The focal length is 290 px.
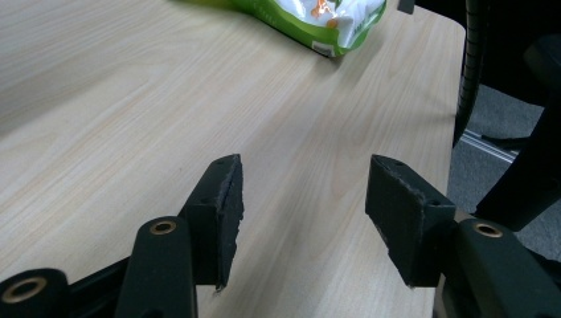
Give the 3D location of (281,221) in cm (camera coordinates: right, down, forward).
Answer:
(0.1, 3.6, 16.3)

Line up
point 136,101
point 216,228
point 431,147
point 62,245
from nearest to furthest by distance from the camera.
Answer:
1. point 216,228
2. point 62,245
3. point 136,101
4. point 431,147

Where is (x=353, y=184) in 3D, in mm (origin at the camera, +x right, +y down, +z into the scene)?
(49, 17, 187)

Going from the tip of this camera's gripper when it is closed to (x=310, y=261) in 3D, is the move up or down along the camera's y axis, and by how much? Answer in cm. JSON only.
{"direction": "down", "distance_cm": 4.8}

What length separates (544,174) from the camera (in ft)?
1.036

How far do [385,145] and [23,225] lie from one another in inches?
8.79

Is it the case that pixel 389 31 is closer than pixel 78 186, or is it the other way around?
pixel 78 186

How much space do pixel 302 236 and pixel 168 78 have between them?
0.155 m

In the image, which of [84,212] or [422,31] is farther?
[422,31]

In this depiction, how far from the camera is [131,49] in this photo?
0.232m

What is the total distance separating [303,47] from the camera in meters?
0.279

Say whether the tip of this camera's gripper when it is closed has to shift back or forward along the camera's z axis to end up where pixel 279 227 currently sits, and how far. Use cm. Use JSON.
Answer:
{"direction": "forward", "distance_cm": 4.8}

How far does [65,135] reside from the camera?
0.173 meters

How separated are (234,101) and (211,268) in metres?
0.160

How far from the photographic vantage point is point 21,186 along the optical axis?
0.150 m

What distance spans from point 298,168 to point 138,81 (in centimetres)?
13.6

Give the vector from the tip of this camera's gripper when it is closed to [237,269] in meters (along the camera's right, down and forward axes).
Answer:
(-0.031, 0.049, 0.030)

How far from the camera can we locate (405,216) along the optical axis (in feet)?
0.259

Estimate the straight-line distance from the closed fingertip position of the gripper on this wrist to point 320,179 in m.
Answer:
0.075

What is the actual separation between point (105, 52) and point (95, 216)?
14.4 cm

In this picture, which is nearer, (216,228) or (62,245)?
(216,228)

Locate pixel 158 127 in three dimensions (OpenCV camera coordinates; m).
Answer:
(-0.080, -0.020, 0.189)

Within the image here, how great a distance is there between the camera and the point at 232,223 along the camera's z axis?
0.276 feet

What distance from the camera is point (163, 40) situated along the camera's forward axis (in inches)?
9.72

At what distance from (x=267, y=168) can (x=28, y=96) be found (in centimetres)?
16.4

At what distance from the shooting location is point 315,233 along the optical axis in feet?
0.531

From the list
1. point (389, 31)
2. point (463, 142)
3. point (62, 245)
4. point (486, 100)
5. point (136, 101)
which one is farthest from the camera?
point (486, 100)
